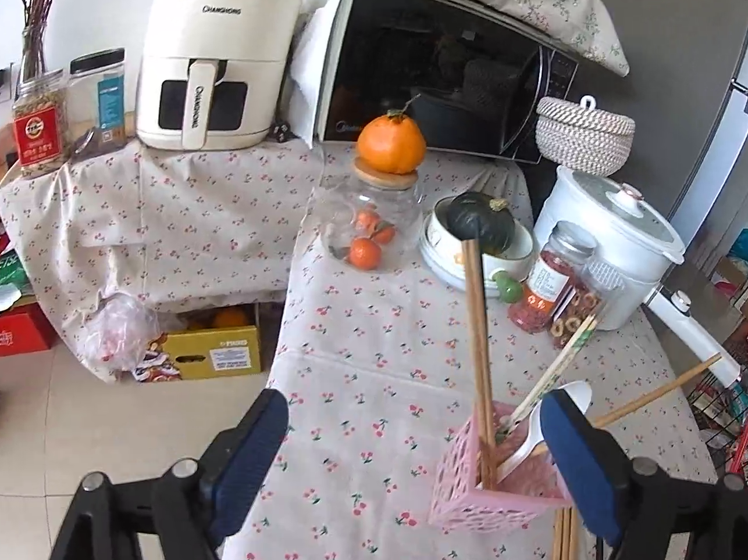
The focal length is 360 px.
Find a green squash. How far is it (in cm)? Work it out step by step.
Pixel: (481, 217)
Edges: (447, 211), (514, 232)
Size in the image = √((514 − 447)² + (232 − 211)²) = 70 px
Real size ≈ 9.4 cm
Distance from the camera = focal length × real size / size in the image = 360 × 9.4 / 70 = 48.3 cm
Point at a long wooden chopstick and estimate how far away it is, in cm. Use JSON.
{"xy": [472, 248], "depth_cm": 18.8}
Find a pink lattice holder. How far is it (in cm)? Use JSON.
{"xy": [501, 511], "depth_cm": 21.4}
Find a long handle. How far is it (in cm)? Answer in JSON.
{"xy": [203, 70], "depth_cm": 30.4}
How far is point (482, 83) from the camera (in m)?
0.496
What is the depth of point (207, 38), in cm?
31.0
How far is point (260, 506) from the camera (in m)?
0.226
